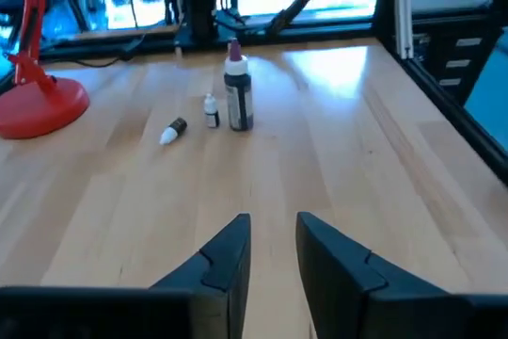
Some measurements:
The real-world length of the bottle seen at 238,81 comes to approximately 114 millimeters.
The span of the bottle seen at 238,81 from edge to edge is 31 millimeters.
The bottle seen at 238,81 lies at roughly 375 millimeters from the camera.
